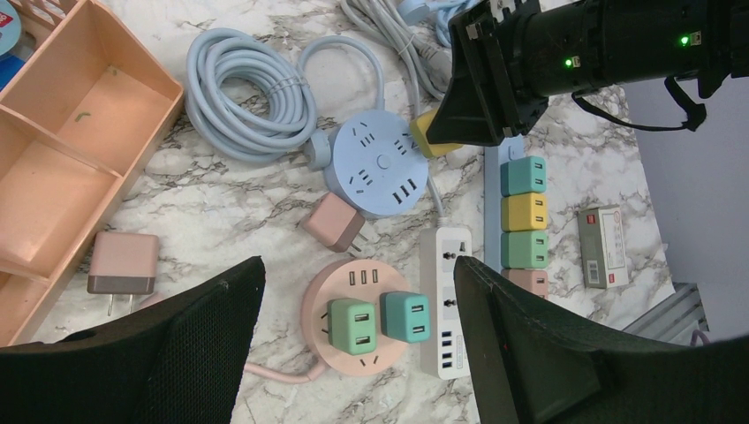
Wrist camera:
Input: Sliding a ruler held flat across the picture from its top edge downward, which of the white power strip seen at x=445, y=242 or the yellow plug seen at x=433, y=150 does the ruler reach first?
A) the white power strip
B) the yellow plug
Output: B) the yellow plug
Input: Select true or false: in the wrist camera view, the gripper is to the right of the yellow plug.
A) false
B) true
Output: A) false
